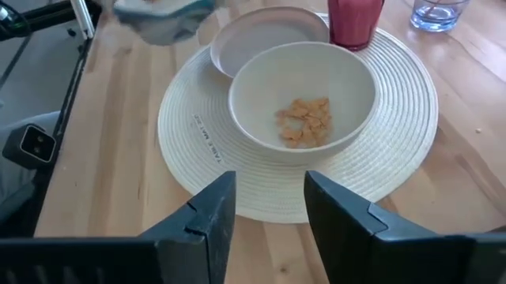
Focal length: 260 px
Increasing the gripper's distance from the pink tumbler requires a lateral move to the left.
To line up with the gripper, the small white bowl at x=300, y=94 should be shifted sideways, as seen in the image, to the left.
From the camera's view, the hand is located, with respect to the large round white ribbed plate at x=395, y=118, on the left.
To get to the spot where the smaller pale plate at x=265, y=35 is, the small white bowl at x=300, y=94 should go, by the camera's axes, 0.04 m left, 0.12 m up and 0.10 m forward.
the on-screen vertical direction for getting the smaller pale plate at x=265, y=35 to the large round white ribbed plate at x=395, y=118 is down
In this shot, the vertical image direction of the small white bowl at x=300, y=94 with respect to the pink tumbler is down.
